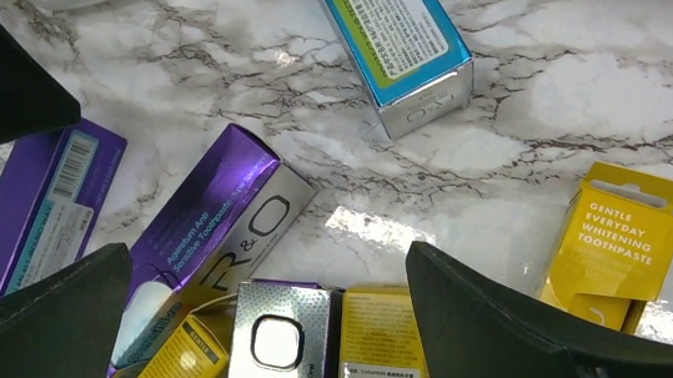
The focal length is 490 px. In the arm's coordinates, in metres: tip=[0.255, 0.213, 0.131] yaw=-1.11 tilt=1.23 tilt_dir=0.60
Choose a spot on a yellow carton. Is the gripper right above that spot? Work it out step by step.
Yellow carton: pixel (616, 245)
Spot straight below the gripper: (340, 288)
Error right in the image ≈ 0.109 m
Error up in the image ≈ 0.008 m
Image right, in the arm's axes = (cos(yaw), sin(yaw)) = (cos(-1.11), sin(-1.11)) = (0.445, -0.896)
Image up, in the arm's axes = (-sin(yaw), cos(yaw)) = (0.896, 0.445)
Move = error right × image right + error up × image up = 0.109 × (0.445, -0.896) + 0.008 × (0.896, 0.445) = (0.056, -0.094) m
Target = tip + move = (0.255, 0.213) + (0.056, -0.094) = (0.311, 0.119) m
Length of the move = √(0.056² + (-0.094)²) = 0.109 m
Lined up (within 0.02 m)? 0.109 ≥ 0.02, so no
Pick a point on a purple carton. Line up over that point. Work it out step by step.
Purple carton: pixel (36, 226)
Spot straight below the gripper: (340, 288)
Error right in the image ≈ -0.185 m
Error up in the image ≈ 0.047 m
Image right, in the arm's axes = (cos(yaw), sin(yaw)) = (cos(-1.11), sin(-1.11)) = (0.445, -0.896)
Image up, in the arm's axes = (-sin(yaw), cos(yaw)) = (0.896, 0.445)
Move = error right × image right + error up × image up = -0.185 × (0.445, -0.896) + 0.047 × (0.896, 0.445) = (-0.040, 0.187) m
Target = tip + move = (0.255, 0.213) + (-0.040, 0.187) = (0.215, 0.400) m
Length of the move = √((-0.040)² + 0.187²) = 0.191 m
Lined up to begin with (within 0.02 m)? 0.191 ≥ 0.02, so no
